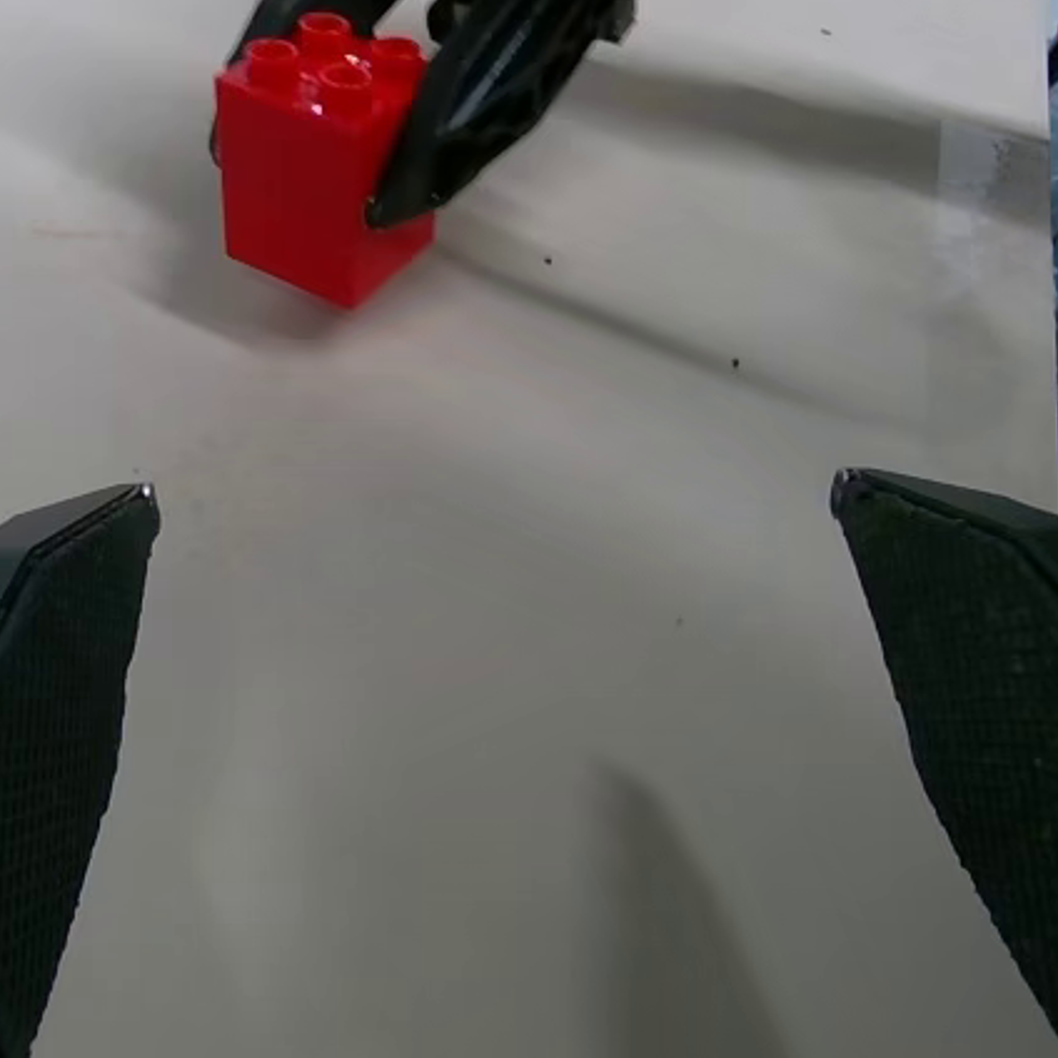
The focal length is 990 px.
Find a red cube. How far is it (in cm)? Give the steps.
Location: (323, 145)
Endpoints: (312, 16), (330, 302)
Span in the image = √((330 − 312)² + (302 − 16)²) = 287 px
Physical span ≈ 5.4 cm
Distance from the camera = focal length × physical span / span in the image = 990 × 5.4 / 287 = 18.6 cm
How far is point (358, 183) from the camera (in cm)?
17.1
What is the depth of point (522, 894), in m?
0.12
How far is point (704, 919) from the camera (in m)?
0.12
